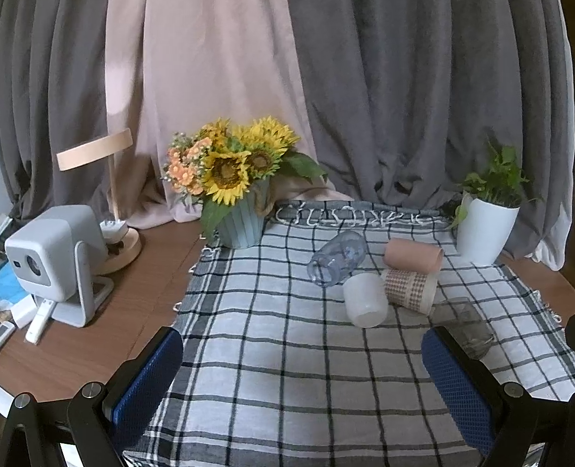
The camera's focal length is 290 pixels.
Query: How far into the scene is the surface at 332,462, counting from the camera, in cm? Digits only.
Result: 23.7
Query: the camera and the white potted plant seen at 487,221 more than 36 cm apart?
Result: yes
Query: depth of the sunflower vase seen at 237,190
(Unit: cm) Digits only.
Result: 47.7
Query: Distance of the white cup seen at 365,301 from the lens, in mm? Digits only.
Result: 398
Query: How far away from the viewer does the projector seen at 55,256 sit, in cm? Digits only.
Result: 34.2
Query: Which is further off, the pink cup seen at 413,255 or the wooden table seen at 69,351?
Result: pink cup
